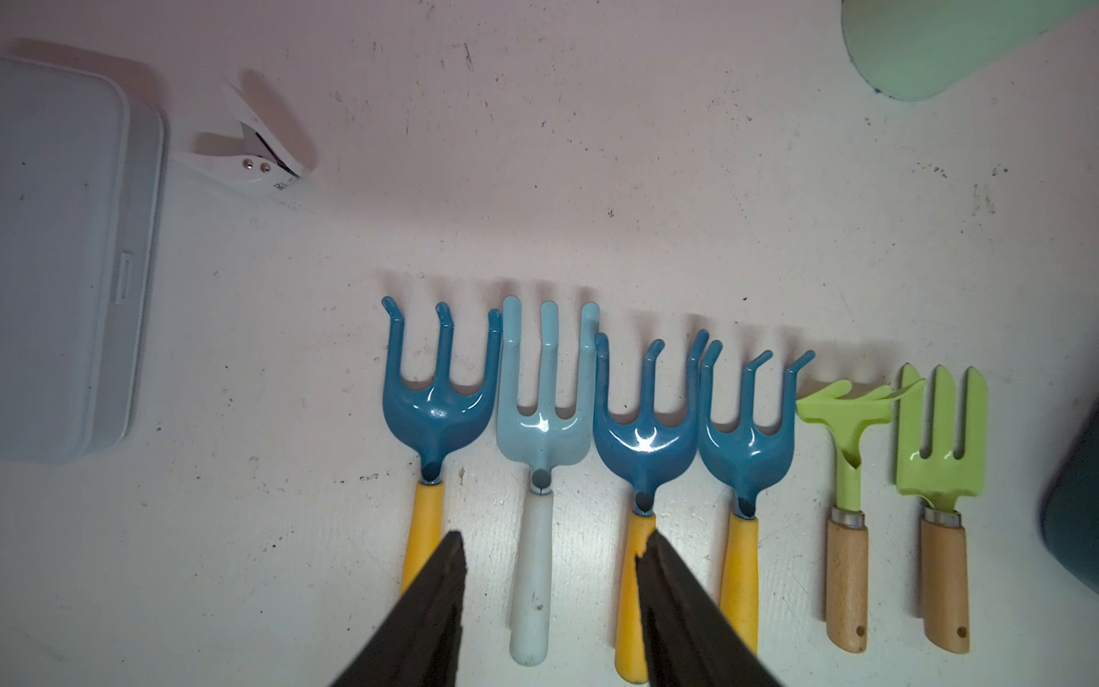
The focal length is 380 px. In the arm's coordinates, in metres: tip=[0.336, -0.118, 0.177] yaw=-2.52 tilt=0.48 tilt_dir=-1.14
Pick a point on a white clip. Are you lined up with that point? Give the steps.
White clip: at (265, 170)
Spot straight below the gripper: (527, 422)
Offset right in the picture: about -0.152 m
Offset up in the picture: about 0.143 m
Picture right, in the arm's axes = (cos(yaw), sin(yaw)) = (cos(-2.52), sin(-2.52)) = (-0.813, -0.582)
Picture up, in the arm's axes = (-sin(yaw), cos(yaw)) = (0.582, -0.813)
Move = offset right * picture right + offset up * picture up = -0.152 * (-0.813, -0.582) + 0.143 * (0.582, -0.813) = (0.207, -0.028) m
Target = tip + move = (0.336, -0.118) + (0.207, -0.028) = (0.543, -0.146) m
Distance to move = sqrt(0.207^2 + (-0.028)^2) = 0.209 m
Lined up (within 0.02 m)? 0.209 >= 0.02, so no
